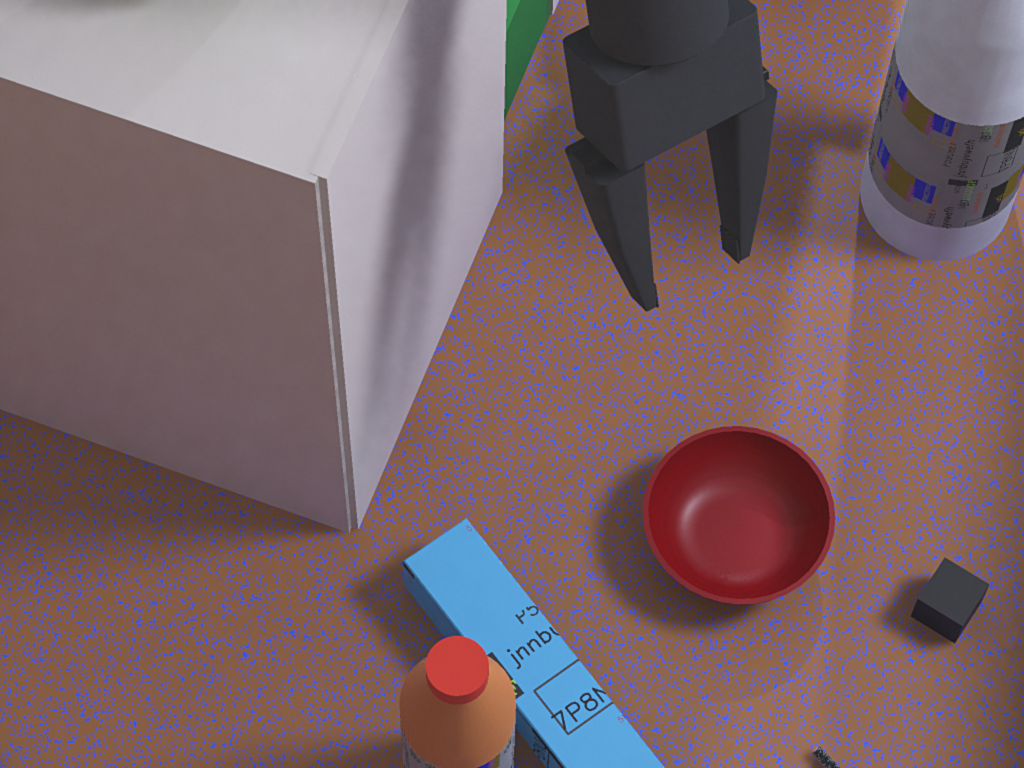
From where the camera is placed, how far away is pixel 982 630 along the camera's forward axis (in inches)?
63.00

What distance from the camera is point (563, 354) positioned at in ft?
5.468

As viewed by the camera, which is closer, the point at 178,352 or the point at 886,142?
the point at 178,352

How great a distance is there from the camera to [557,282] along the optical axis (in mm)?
1686

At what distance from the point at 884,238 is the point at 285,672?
42.8 cm

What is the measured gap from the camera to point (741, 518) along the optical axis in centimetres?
162.2

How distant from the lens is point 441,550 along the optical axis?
1.576 m

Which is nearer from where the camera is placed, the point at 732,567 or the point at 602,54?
the point at 602,54

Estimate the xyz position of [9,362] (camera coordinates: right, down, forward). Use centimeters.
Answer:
(-26.9, -1.2, 157.8)

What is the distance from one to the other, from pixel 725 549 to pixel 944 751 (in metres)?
0.161

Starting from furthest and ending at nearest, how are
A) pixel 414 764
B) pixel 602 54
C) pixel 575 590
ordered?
pixel 575 590
pixel 414 764
pixel 602 54

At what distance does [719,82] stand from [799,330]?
0.352m

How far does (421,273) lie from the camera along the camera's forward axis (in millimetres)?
1547

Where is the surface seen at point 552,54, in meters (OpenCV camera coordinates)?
(0.024, -0.196, 1.750)

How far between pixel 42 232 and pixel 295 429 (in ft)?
0.595

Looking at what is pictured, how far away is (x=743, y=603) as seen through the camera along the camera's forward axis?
1.570m

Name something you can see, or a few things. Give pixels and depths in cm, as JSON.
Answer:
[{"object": "bowl", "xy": [738, 515], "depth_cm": 162.2}]

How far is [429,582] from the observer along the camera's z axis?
156.8cm
